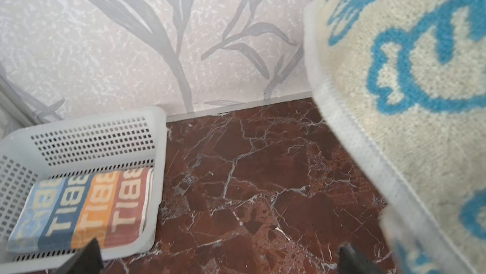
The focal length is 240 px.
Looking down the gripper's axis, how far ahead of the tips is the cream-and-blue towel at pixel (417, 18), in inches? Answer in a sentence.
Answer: The remaining forward travel before the fingers are even with the cream-and-blue towel at pixel (417, 18) is 2.4 inches.
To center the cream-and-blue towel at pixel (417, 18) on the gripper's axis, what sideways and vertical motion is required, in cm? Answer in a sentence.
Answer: The gripper should go 9.6 centimetres to the right and 7.6 centimetres up.
